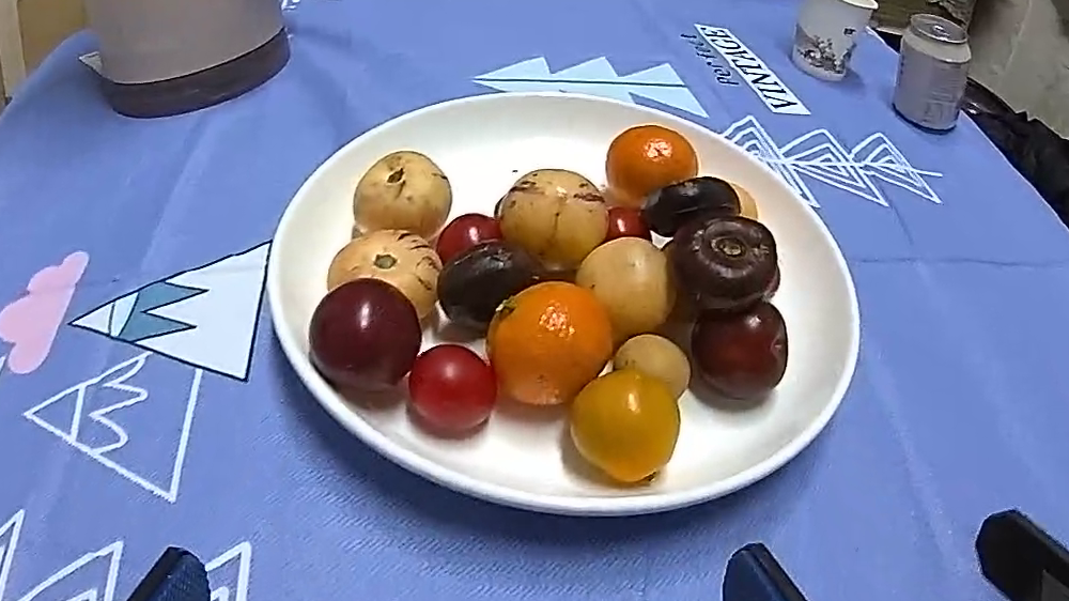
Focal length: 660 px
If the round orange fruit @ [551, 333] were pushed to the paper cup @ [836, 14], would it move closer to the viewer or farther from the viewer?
Farther
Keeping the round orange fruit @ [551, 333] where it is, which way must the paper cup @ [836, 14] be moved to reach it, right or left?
Left
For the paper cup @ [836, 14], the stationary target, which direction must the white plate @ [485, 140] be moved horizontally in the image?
Right
